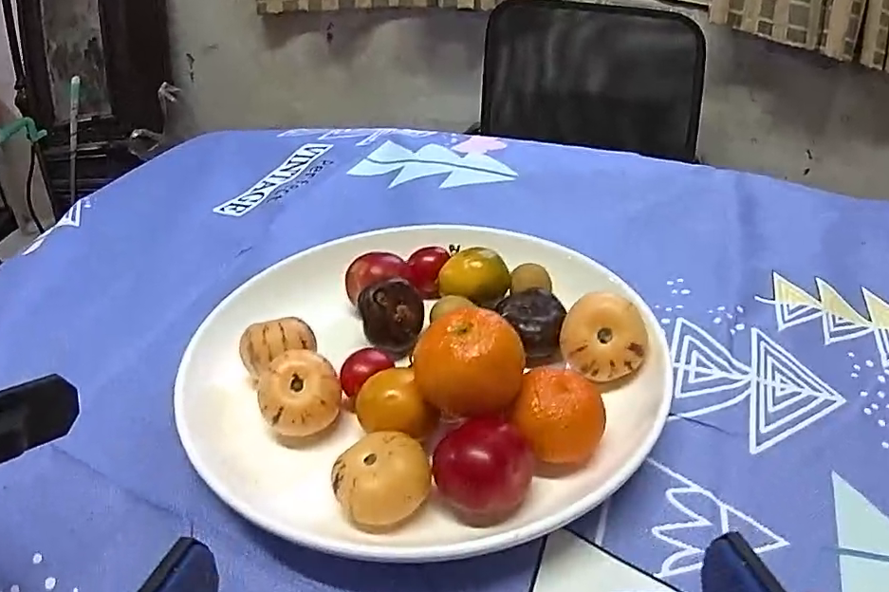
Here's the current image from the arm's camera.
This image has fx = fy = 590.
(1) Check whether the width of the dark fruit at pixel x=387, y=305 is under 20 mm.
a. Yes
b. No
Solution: b
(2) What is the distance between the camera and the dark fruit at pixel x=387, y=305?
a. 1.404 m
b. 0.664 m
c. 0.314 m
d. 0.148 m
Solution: c
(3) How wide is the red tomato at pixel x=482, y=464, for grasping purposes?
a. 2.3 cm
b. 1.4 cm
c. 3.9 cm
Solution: c
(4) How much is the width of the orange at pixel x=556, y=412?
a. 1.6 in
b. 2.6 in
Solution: a
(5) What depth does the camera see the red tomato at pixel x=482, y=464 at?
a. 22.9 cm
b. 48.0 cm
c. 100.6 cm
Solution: a
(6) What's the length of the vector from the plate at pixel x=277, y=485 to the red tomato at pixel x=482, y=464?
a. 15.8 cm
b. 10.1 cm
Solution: b
